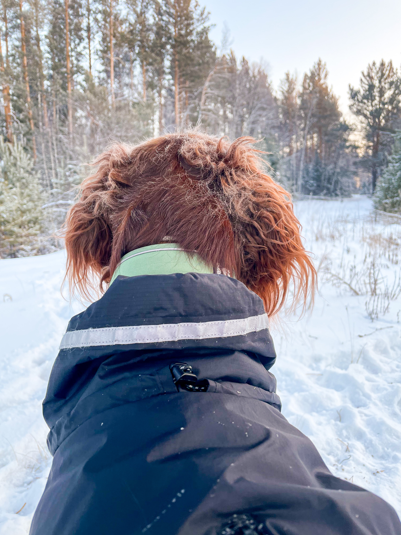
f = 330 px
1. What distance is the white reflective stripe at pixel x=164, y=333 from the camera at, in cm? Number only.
27.1
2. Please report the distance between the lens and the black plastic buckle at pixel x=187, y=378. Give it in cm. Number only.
25.8
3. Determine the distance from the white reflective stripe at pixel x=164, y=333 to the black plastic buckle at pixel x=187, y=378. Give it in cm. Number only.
4.0
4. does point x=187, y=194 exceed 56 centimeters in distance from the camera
no
